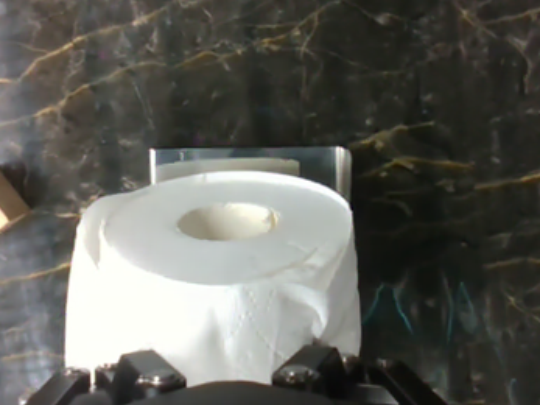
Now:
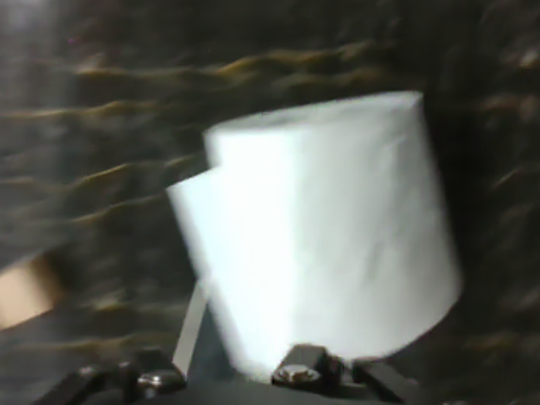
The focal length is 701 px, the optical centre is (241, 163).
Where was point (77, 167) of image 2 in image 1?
[26, 51]
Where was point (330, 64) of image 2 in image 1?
out of view
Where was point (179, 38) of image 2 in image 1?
out of view
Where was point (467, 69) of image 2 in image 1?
out of view
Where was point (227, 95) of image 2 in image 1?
out of view
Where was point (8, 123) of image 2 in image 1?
out of view
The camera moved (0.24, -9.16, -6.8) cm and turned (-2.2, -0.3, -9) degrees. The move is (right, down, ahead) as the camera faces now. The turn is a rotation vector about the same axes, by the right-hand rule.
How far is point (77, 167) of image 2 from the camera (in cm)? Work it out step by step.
Same point in image 1: (26, 51)
Lens distortion: small
Without the rotation = (26, 51) rotated by (2.2, 0.3, 9) degrees = (51, -9)
Parallax in y = -9 − 167 = -176 px
Pixels from centre = -9 − 163 = -172 px
Depth = (focal length × move down − pixels from centre × move ahead) ÷ parallax = (701 × (-9.16) − (-172) × (-6.8)) ÷ (-176) = (-6421.16 − 1169.6) ÷ (-176) = -7590.76 ÷ (-176) = 43.1 cm
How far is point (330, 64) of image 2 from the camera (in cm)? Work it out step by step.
Same point in image 1: out of view, so can't triangulate
Depth ≈ 41.4 cm
